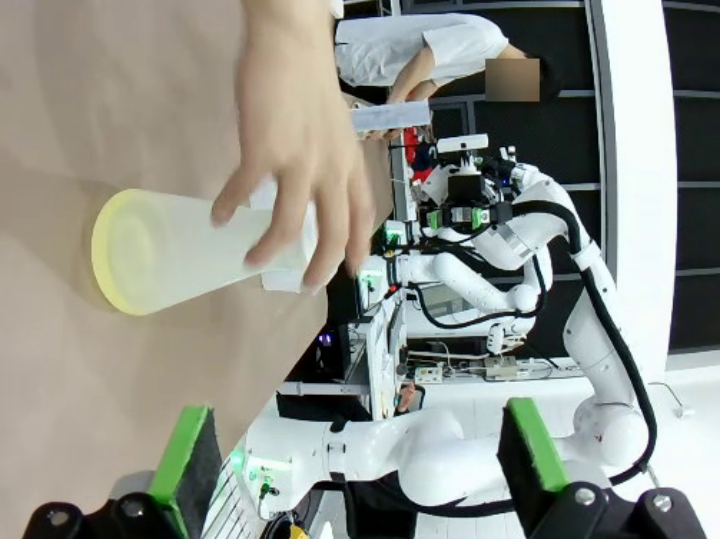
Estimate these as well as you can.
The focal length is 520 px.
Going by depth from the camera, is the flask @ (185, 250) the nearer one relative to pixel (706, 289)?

yes

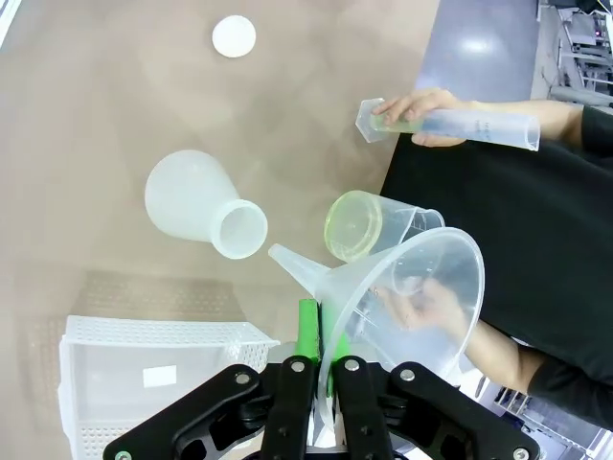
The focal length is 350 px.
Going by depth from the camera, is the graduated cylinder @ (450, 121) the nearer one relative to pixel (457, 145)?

yes

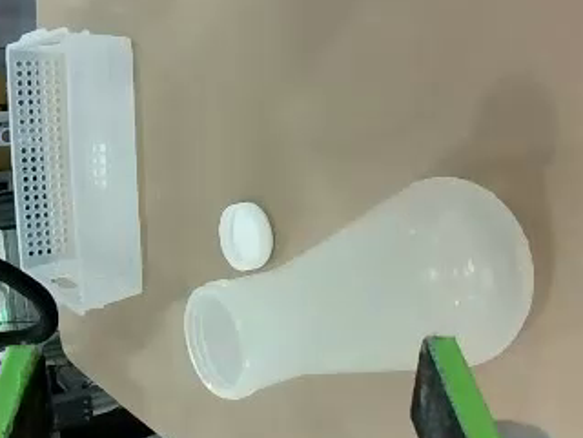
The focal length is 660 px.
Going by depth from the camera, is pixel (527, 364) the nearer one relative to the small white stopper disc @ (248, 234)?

yes

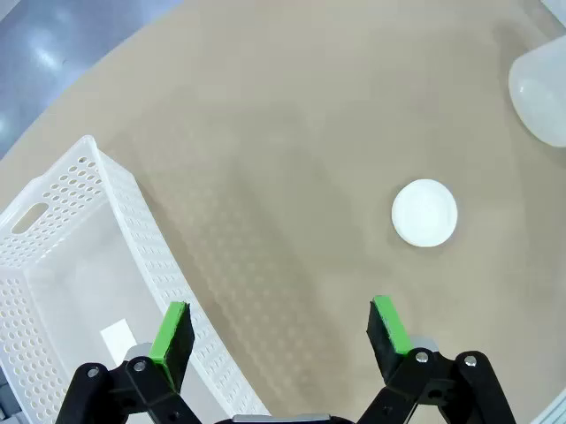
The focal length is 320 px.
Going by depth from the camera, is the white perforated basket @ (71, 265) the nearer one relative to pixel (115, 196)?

no

